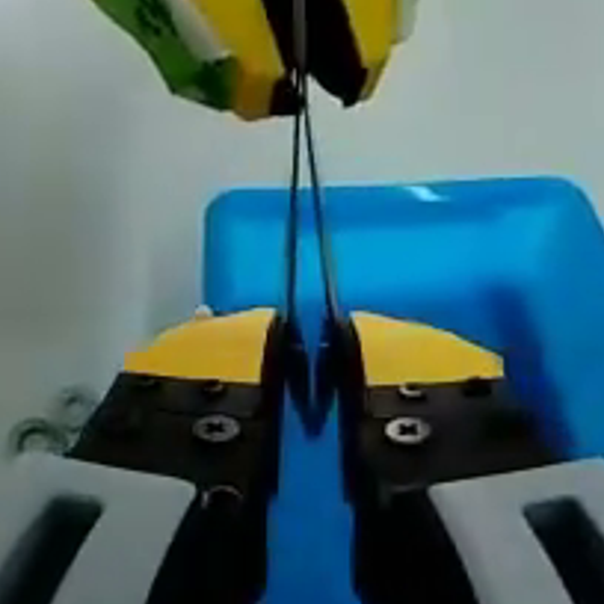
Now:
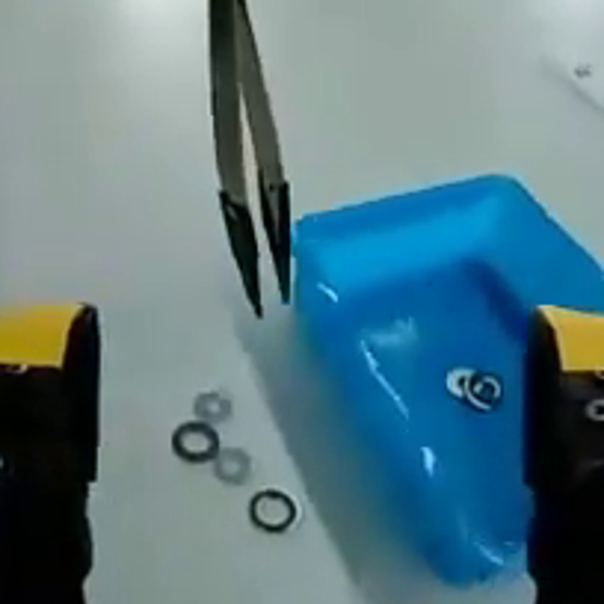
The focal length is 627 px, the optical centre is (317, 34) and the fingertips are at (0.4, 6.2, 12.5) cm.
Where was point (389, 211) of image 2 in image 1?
[424, 201]
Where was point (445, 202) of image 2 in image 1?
[493, 203]
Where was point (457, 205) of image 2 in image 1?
[506, 209]
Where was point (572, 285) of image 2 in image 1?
out of view
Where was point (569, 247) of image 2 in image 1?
out of view
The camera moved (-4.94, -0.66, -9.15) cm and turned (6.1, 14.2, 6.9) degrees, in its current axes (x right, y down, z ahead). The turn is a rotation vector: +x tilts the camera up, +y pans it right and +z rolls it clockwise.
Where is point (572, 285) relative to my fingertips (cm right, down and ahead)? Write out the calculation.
Same point in image 1: out of view, so can't triangulate
Depth ≈ 24.9 cm
Right of the camera ≈ 11.5 cm
Down from the camera ≈ 11.3 cm
From the fingertips = (right, down, depth) - fingertips = (11.5, 11.3, 24.9) - (0.4, 6.2, 12.5) = (11.1, 5.1, 12.4) cm
Between the fingers? no
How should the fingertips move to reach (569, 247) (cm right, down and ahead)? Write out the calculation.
Same point in image 1: out of view, so can't triangulate
Depth ≈ 25.5 cm
Right of the camera ≈ 11.4 cm
Down from the camera ≈ 9.6 cm
From the fingertips = (right, down, depth) - fingertips = (11.4, 9.6, 25.5) - (0.4, 6.2, 12.5) = (11.0, 3.4, 13.0) cm
Between the fingers? no
